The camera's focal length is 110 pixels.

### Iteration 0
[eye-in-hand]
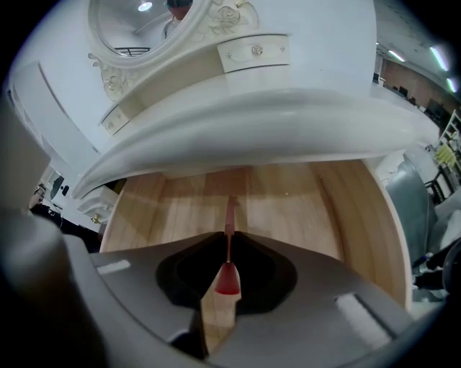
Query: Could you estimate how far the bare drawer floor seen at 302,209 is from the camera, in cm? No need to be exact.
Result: Approx. 13 centimeters.

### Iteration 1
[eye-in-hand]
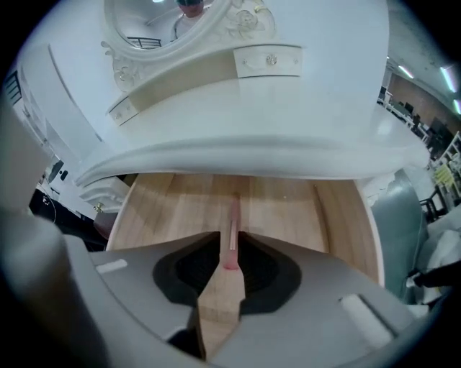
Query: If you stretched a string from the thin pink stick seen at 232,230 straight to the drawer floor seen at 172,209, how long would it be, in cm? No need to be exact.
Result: Approx. 13 centimeters.
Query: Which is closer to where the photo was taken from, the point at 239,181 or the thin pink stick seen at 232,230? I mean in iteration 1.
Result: The thin pink stick seen at 232,230.
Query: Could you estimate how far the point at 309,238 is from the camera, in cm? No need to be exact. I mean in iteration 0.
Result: Approx. 11 centimeters.
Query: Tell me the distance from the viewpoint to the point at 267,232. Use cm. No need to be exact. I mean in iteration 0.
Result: Approx. 13 centimeters.
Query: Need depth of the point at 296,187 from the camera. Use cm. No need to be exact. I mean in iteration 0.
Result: Approx. 15 centimeters.
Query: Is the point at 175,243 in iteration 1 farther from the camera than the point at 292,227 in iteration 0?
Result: No.
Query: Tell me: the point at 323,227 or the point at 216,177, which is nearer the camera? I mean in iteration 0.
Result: The point at 323,227.
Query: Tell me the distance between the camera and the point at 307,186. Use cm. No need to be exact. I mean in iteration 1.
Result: Approx. 18 centimeters.
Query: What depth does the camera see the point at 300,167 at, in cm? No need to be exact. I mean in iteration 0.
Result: Approx. 17 centimeters.
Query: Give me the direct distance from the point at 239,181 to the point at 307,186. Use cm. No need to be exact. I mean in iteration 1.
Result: Approx. 13 centimeters.
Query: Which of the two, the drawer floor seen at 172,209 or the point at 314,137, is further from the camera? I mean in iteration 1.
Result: The drawer floor seen at 172,209.
